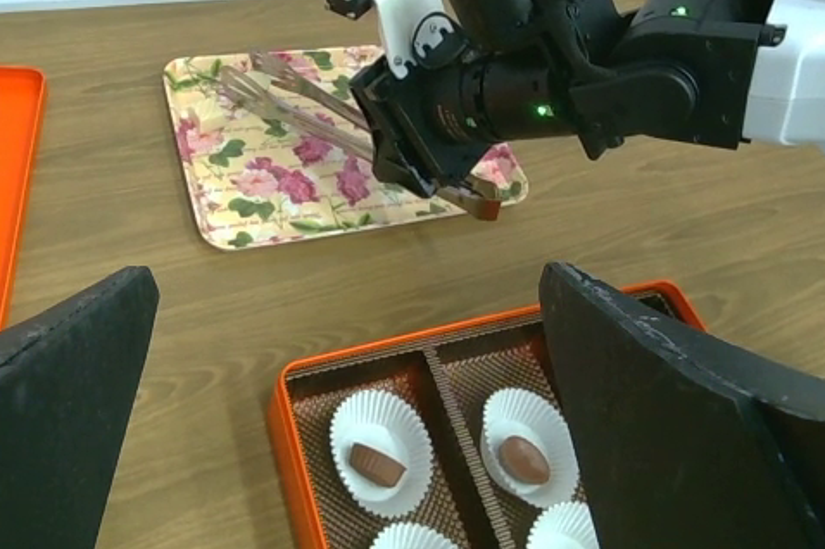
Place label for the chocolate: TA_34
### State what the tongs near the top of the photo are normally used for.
Picking up and serving food.

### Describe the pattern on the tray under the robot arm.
Pink flowers with green leaves.

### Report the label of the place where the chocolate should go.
The chocolate should go to the place labelled TA_34.

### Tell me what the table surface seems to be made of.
The table surface seems to be made of wood or a wood-look laminate.

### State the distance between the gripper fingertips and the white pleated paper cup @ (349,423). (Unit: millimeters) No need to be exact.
317

